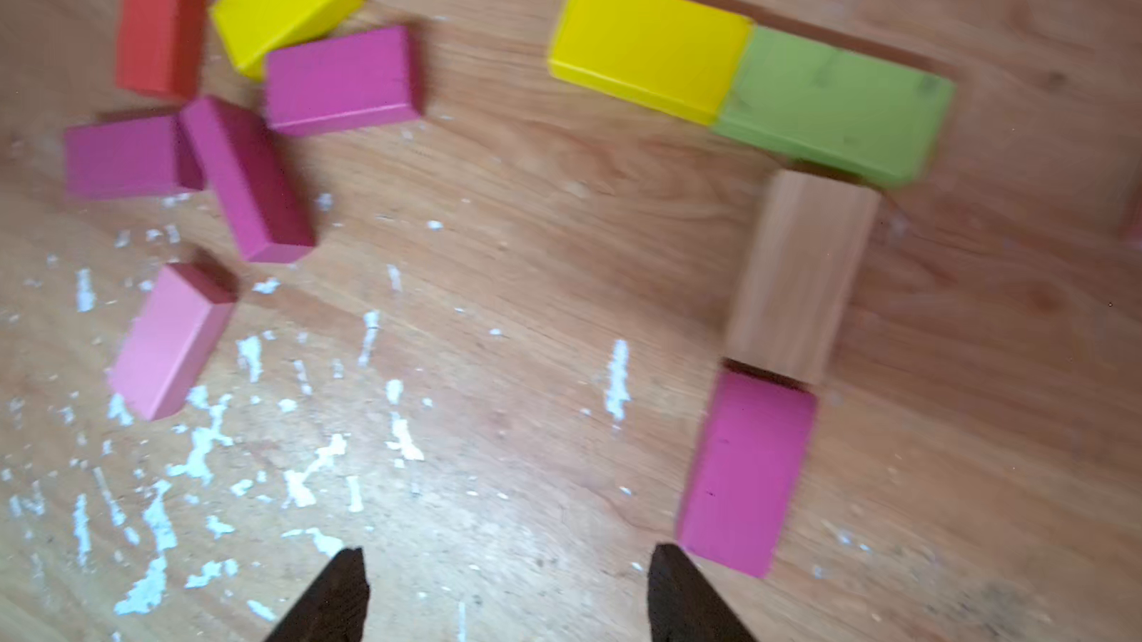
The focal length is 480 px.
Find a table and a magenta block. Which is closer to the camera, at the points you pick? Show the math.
Table: at (507, 216), depth ≈ 19.0 cm
Magenta block: at (746, 469), depth ≈ 16.1 cm
Depths: 16.1 < 19.0
Answer: magenta block
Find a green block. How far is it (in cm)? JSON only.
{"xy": [832, 102], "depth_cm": 15.1}
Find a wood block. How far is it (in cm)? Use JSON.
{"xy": [800, 277], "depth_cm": 15.7}
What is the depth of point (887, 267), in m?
0.162
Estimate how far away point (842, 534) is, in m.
0.168
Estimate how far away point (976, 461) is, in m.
0.158
